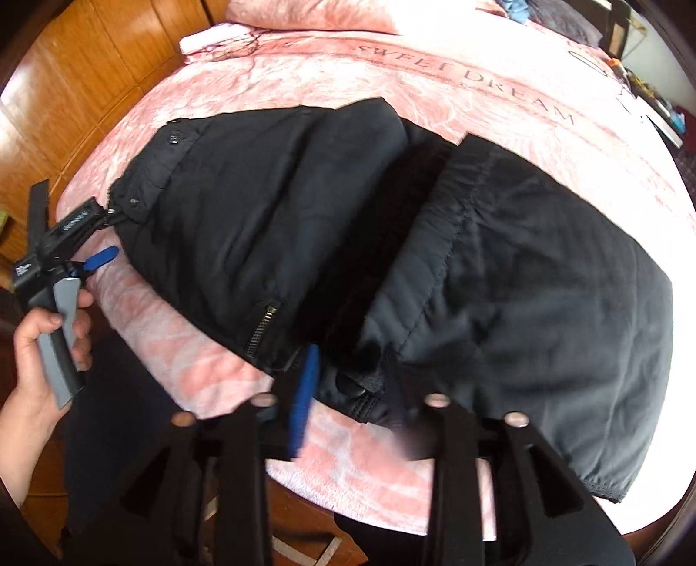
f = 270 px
In this image, the depth of the surface at (295, 126) is roughly 0.220 m.
Of the surface at (282, 104) and the surface at (465, 306), the more distant from the viewpoint is the surface at (282, 104).
Of the surface at (244, 345) and the surface at (404, 322), the camera is closer to the surface at (404, 322).
From the lens, the surface at (469, 368) is about 0.131 m away.
The camera sees the surface at (333, 485) at a depth of 0.142 m.
